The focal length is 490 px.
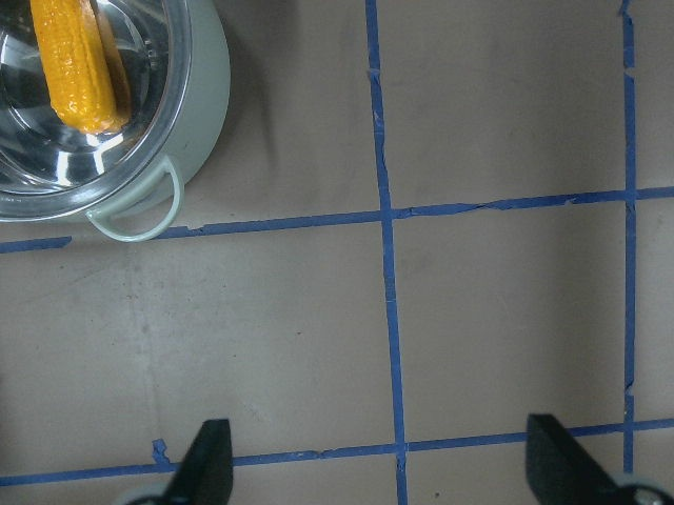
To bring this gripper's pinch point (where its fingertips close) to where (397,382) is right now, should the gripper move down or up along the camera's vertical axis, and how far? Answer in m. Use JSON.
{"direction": "down", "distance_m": 0.074}

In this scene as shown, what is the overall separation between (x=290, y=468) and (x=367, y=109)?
366 millimetres

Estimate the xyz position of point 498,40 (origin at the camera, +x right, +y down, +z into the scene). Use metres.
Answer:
(0.142, -0.191, 0.445)

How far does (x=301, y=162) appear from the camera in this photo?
0.457 metres

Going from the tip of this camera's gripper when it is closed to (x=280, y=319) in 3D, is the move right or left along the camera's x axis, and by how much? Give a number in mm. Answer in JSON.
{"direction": "left", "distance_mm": 72}

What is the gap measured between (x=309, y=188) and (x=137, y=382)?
0.845 ft

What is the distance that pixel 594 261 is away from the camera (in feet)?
1.562

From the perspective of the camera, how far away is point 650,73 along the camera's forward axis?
17.80 inches

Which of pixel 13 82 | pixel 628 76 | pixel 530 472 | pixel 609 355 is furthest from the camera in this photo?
pixel 609 355

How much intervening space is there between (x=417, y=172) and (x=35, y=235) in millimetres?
368

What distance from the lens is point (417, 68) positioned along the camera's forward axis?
0.447 m

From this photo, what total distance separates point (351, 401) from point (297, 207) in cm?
20.1

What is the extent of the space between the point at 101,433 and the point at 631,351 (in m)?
0.541

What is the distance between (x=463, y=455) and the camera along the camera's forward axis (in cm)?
50.0

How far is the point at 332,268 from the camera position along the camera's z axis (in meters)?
0.472

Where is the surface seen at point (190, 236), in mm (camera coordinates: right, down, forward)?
(-146, -12, 465)

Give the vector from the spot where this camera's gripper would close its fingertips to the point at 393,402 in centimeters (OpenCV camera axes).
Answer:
(4.0, 9.5, 33.1)

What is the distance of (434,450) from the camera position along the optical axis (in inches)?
19.65

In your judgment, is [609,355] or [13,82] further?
[609,355]

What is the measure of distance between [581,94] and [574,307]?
0.205 m

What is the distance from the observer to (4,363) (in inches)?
18.82

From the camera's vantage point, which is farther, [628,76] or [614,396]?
[614,396]

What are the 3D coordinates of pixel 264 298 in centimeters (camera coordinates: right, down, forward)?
(-7.7, 4.8, 47.4)

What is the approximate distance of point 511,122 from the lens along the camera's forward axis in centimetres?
45.6

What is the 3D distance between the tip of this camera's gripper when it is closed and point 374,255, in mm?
316

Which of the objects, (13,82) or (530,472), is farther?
(13,82)

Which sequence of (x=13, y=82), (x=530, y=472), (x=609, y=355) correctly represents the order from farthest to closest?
(x=609, y=355) → (x=13, y=82) → (x=530, y=472)
